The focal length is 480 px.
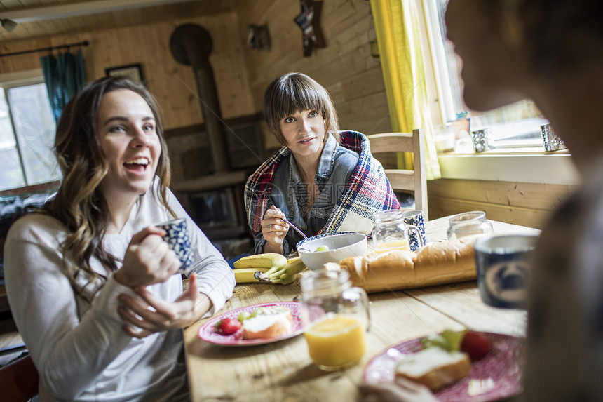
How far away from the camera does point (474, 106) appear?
23.6 inches

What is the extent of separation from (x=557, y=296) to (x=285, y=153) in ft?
4.60

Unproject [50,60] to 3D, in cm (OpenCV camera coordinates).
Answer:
(-251, -140, 479)

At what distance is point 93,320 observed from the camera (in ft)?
2.34

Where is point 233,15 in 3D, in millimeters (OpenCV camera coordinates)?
(-764, -2077, 5348)

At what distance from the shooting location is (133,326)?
2.50 feet

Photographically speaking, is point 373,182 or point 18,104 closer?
point 373,182

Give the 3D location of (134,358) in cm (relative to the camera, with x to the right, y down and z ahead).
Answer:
(-30, 28, 85)

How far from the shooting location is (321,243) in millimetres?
1117

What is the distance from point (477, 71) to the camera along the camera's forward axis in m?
0.53

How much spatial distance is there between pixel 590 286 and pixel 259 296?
2.47 ft

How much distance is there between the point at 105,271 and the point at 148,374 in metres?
0.20

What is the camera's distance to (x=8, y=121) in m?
4.91

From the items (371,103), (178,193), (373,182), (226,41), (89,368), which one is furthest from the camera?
(226,41)

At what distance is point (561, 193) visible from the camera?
162 centimetres

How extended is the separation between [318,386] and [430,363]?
0.14m

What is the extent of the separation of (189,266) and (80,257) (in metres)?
0.21

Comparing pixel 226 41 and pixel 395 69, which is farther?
pixel 226 41

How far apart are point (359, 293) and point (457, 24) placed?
1.16 feet

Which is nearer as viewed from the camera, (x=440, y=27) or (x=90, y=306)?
(x=90, y=306)

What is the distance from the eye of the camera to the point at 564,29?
38 centimetres

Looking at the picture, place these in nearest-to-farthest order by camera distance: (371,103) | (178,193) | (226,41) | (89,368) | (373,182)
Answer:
1. (89,368)
2. (373,182)
3. (371,103)
4. (178,193)
5. (226,41)

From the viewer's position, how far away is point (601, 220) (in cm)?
32
